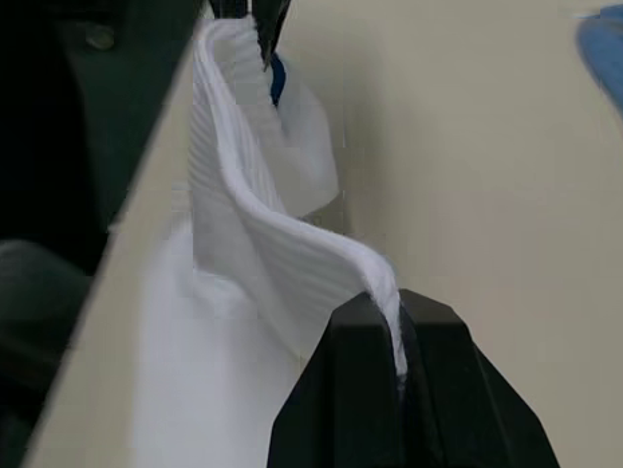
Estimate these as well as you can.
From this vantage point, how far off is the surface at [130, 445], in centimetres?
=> 19.4
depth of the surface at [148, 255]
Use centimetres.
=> 24.9
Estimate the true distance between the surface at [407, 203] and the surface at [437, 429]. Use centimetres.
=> 21.1
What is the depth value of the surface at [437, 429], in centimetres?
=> 6.0
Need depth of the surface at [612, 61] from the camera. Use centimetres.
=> 34.4
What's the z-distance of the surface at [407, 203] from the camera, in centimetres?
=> 26.5
